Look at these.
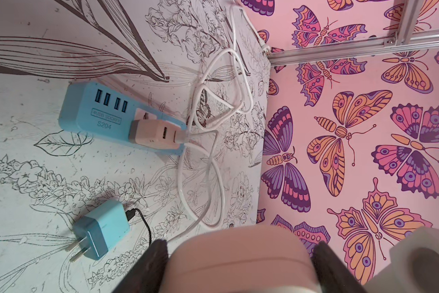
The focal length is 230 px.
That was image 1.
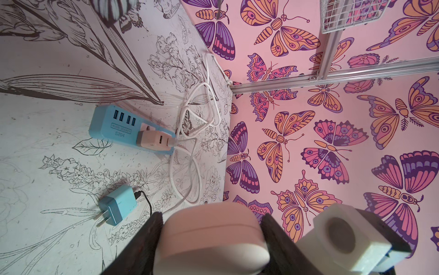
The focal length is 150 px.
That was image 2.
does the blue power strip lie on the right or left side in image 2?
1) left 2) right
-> 1) left
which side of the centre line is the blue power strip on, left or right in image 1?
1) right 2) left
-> 2) left
